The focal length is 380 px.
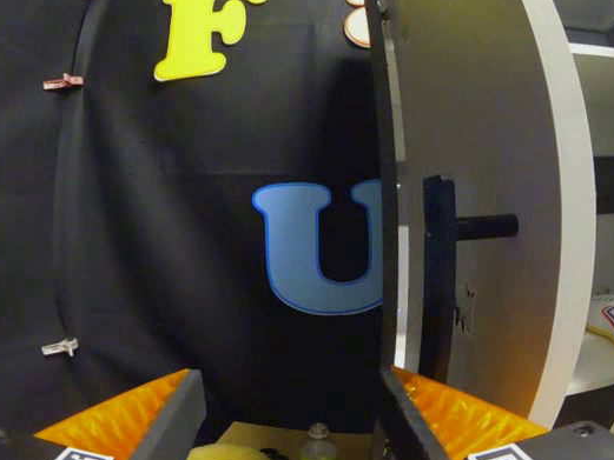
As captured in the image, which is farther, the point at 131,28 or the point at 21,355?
the point at 131,28

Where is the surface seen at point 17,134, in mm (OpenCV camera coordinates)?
(-620, -216, 606)

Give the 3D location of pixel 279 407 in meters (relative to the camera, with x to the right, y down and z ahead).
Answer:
(-0.058, 0.478, 0.797)

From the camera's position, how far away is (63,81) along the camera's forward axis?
0.694m

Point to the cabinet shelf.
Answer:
(596, 364)

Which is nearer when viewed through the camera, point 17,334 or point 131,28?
point 17,334

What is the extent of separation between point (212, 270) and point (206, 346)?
205 millimetres

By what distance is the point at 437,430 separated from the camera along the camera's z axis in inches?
3.74

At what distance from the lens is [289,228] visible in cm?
76.5

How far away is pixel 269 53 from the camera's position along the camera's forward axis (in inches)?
29.37

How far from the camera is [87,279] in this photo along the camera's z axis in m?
0.761

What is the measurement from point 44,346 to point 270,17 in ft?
3.311

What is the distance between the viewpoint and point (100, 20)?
75.4 cm

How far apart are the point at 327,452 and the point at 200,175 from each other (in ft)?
2.137

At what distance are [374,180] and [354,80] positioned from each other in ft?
0.815

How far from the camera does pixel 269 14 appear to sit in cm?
74.0

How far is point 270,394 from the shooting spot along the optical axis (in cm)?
79.6

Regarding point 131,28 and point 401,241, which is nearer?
point 401,241
